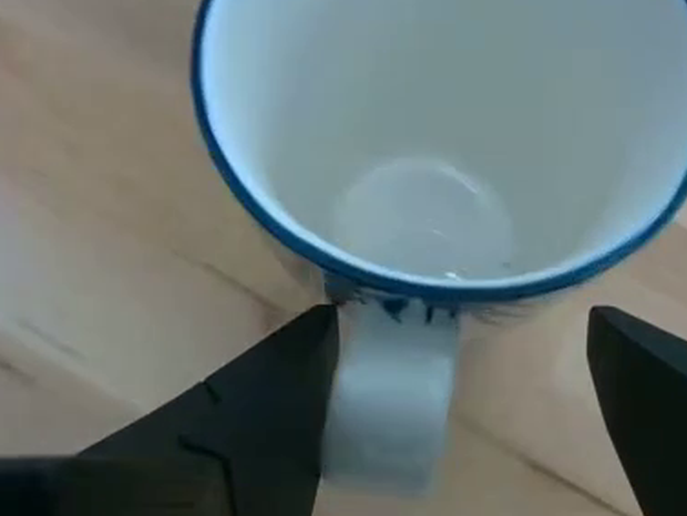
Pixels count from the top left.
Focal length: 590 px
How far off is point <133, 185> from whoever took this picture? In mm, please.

204

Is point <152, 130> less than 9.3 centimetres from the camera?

no

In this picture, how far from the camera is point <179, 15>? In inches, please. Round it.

9

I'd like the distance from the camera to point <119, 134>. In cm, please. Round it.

21

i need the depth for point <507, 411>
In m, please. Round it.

0.18

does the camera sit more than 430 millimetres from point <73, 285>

no

